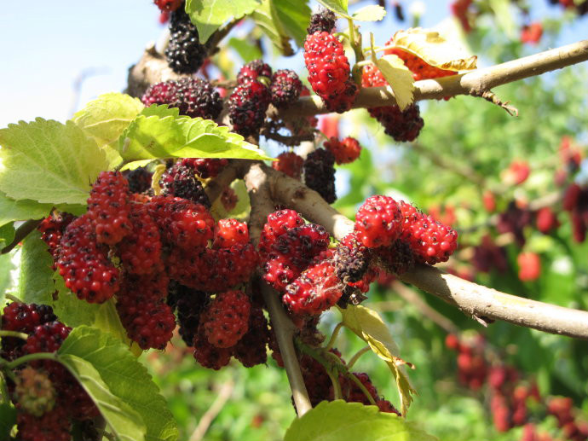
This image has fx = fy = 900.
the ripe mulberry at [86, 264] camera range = 23.1 centimetres.
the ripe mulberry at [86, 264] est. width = 1.3 centimetres.
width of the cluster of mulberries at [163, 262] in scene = 6.8 centimetres.
